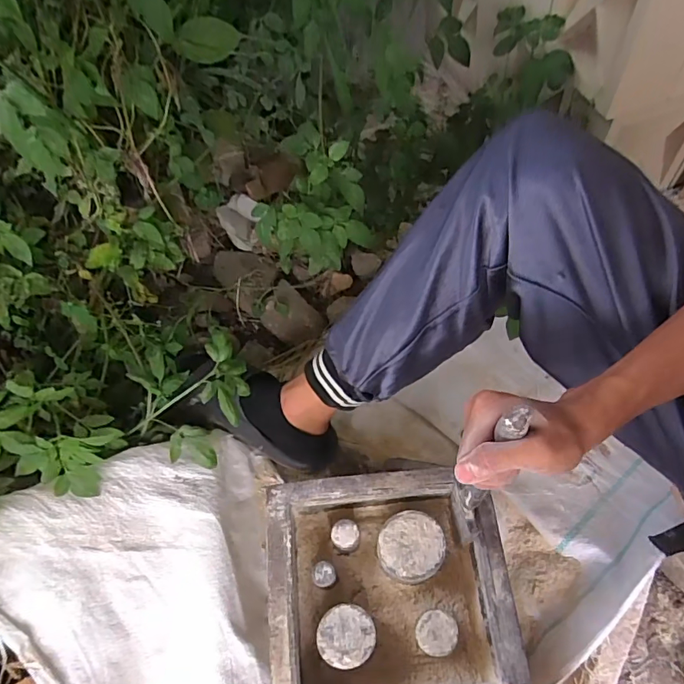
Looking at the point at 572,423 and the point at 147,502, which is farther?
the point at 147,502

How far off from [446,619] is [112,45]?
2.213 feet

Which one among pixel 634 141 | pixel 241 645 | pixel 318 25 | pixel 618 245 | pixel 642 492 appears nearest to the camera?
pixel 618 245

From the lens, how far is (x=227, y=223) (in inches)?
32.90

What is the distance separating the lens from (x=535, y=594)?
20.87 inches

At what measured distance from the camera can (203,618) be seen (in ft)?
1.701

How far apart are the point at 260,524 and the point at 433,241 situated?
420 millimetres

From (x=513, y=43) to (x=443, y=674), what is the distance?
932mm

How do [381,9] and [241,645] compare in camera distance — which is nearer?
[241,645]

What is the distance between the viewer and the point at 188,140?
0.755m

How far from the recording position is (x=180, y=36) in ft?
2.323

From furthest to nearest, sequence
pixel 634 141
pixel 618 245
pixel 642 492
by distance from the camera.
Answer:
pixel 634 141 > pixel 642 492 > pixel 618 245

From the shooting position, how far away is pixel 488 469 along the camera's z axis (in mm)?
281

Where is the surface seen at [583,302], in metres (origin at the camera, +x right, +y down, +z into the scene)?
(0.208, -0.031, 0.392)

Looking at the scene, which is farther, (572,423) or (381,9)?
(381,9)

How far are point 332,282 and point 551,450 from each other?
0.563m

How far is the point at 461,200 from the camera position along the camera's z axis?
0.417 metres

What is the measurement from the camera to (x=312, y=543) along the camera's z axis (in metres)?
0.530

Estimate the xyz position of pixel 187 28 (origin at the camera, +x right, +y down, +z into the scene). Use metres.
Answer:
(-0.193, -0.400, 0.715)

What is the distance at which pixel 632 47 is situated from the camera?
64.7 centimetres

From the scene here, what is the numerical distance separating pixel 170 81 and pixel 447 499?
0.595m

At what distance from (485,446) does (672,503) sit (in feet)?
1.436

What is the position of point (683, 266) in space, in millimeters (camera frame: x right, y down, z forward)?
(279, -59, 368)
